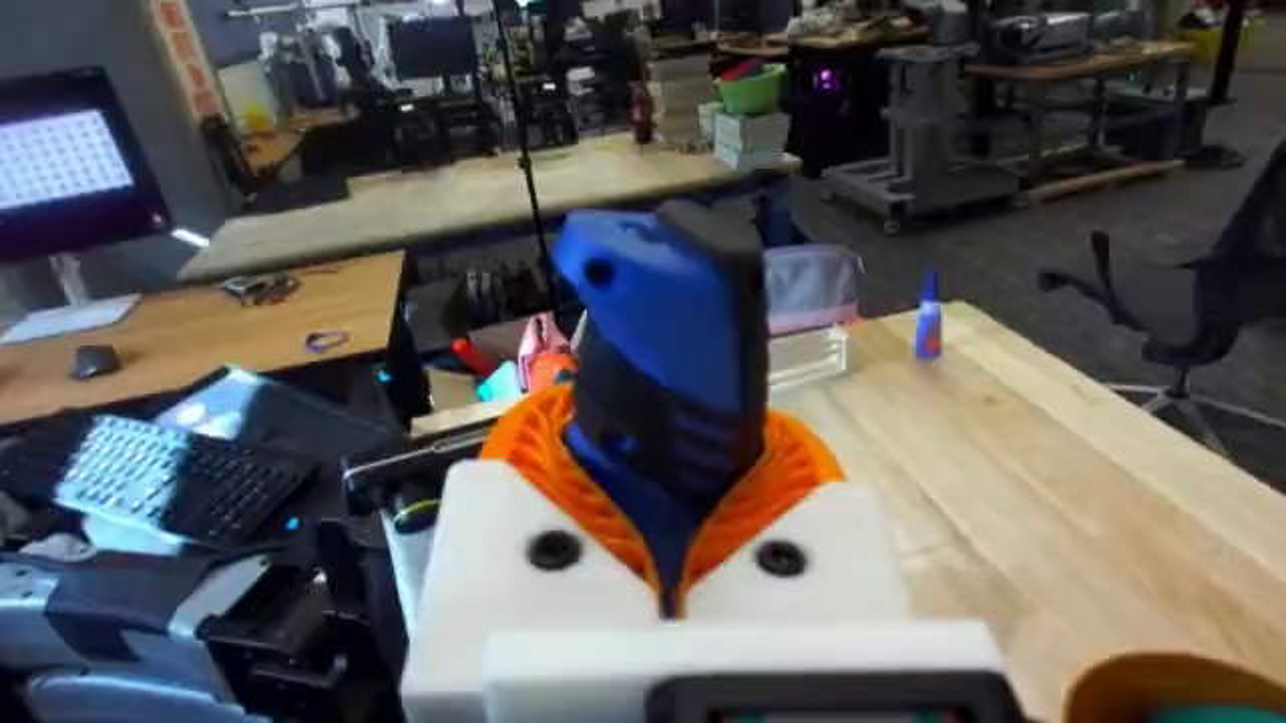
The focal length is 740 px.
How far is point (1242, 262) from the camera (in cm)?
154.0
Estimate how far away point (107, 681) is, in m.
0.415
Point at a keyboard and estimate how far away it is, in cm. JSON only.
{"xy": [149, 466], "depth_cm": 85.2}
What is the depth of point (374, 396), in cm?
152.4
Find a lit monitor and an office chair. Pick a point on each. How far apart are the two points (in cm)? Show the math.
Lit monitor: pixel (73, 163), depth ≈ 167.2 cm
Office chair: pixel (1206, 320), depth ≈ 161.4 cm
Offset in the image plane ≈ 256.1 cm
Depth offset = 167.2 - 161.4 = 5.8 cm
Straight-line distance = √(offset in the image plane² + depth offset²) = √(256.1² + 5.8²) = 256.2 cm
